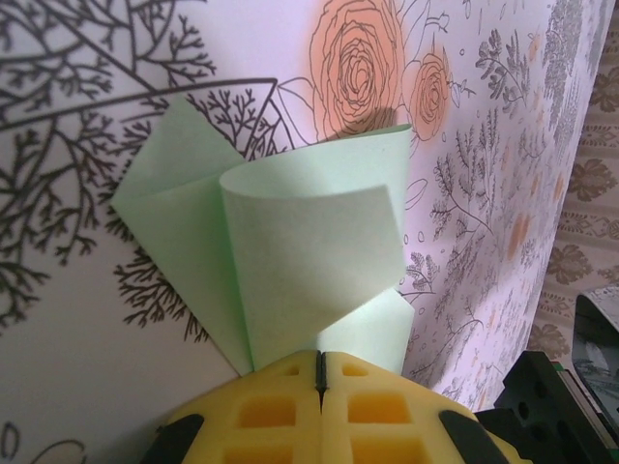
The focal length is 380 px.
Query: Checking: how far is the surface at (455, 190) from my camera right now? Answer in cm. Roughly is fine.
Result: 16
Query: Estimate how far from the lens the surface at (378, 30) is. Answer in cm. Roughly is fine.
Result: 9
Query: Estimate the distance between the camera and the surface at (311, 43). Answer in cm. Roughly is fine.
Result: 7
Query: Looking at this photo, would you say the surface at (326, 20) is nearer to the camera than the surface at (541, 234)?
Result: Yes
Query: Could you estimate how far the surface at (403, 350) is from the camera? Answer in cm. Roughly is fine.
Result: 13
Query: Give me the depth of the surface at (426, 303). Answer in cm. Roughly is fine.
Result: 16
